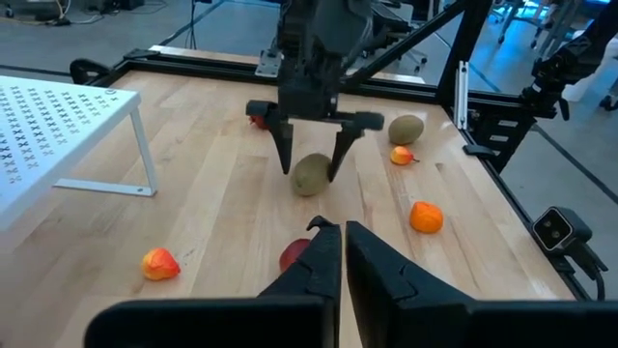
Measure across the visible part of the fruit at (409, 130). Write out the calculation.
Real size ≈ 6.2 cm
Edge pixels: (388, 130), (423, 130)
Size in the image = 423 − 388 = 35 px
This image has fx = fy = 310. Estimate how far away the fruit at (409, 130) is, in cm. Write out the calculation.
Depth = focal length × real size ÷ size in the image = 310 × 6.2 ÷ 35 = 54.9 cm
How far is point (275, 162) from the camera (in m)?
0.486
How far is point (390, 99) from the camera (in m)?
0.731
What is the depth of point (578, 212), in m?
1.854
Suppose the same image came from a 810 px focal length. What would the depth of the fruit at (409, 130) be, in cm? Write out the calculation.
Depth = focal length × real size ÷ size in the image = 810 × 6.2 ÷ 35 = 143.5 cm
